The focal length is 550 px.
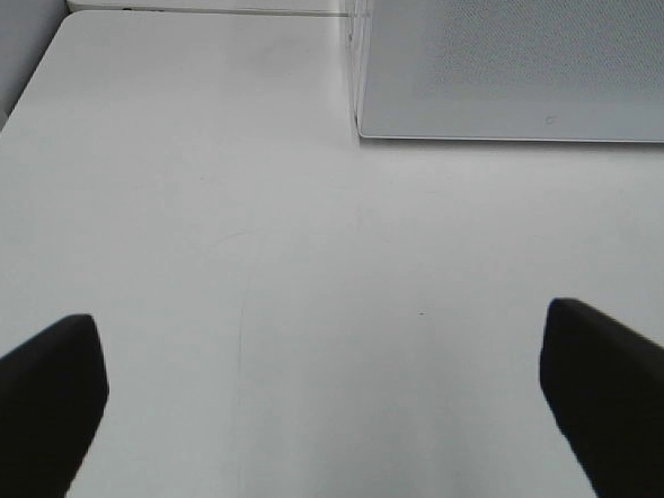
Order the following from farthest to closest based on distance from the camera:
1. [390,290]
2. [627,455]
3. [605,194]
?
[605,194], [390,290], [627,455]

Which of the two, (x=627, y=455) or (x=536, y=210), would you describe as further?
(x=536, y=210)

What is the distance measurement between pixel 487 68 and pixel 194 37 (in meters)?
0.357

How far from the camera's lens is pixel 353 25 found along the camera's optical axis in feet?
1.841

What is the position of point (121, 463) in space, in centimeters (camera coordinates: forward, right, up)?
(34.5, -12.8, -13.1)

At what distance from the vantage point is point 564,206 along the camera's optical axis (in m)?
0.494

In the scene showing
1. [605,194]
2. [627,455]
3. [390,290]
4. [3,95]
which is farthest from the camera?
[3,95]

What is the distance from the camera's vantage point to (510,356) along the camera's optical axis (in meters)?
0.400

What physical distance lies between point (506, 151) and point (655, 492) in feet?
1.584

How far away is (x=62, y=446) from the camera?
105 mm

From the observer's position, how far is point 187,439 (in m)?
0.356

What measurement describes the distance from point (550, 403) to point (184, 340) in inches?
12.46

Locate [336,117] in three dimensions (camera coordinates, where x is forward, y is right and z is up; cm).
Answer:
(56.3, 0.5, 13.4)

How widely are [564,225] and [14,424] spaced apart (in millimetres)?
465

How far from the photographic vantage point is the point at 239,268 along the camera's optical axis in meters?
0.440

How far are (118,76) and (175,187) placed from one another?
0.190 meters

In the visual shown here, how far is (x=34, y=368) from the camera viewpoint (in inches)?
3.75

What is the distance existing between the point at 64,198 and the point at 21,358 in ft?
1.405

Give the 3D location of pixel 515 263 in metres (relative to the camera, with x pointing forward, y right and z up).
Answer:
(0.453, 0.148, -0.011)

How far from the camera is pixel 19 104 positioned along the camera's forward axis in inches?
22.06

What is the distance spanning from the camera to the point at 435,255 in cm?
45.5

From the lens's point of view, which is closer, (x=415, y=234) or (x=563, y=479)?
(x=563, y=479)

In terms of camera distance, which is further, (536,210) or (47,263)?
(536,210)
